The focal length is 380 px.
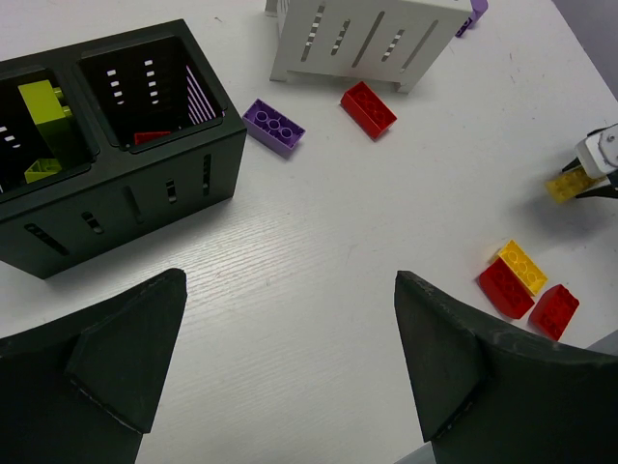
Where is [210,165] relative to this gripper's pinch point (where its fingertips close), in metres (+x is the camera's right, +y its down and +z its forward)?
(-0.067, -0.072, 0.151)

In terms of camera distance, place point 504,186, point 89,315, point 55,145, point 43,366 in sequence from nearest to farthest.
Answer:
point 43,366 < point 89,315 < point 55,145 < point 504,186

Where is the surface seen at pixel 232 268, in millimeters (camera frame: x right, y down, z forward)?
(-69, 32, 376)

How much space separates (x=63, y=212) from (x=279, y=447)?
0.263 m

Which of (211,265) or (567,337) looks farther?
(567,337)

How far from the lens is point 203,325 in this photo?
353 mm

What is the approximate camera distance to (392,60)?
442 mm

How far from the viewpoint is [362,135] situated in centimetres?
46.4

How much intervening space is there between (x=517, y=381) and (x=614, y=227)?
2.002 ft

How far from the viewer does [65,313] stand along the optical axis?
0.328 meters

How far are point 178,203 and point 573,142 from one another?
22.29 inches

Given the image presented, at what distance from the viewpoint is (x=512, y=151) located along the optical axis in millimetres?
518

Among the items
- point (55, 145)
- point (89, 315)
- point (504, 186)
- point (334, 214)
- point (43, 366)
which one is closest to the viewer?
point (43, 366)

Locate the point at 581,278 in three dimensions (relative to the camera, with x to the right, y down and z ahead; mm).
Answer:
(359, 55, 481)

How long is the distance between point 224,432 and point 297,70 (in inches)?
15.28

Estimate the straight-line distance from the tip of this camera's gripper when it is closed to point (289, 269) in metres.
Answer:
0.241

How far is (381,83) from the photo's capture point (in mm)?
497

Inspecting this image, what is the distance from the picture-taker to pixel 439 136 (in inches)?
19.43

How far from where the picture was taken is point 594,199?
1.735 ft

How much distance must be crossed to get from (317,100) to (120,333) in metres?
0.417

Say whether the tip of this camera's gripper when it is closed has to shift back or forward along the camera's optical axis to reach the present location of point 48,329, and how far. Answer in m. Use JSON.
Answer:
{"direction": "back", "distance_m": 0.062}

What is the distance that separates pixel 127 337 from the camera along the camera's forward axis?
0.102 metres

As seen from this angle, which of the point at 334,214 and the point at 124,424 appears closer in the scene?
the point at 124,424

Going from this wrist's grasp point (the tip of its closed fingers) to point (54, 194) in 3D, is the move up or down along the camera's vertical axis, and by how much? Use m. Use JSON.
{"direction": "up", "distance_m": 0.042}

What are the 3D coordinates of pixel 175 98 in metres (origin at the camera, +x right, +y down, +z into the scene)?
(-0.116, -0.127, 0.347)

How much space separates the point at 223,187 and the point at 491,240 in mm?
328
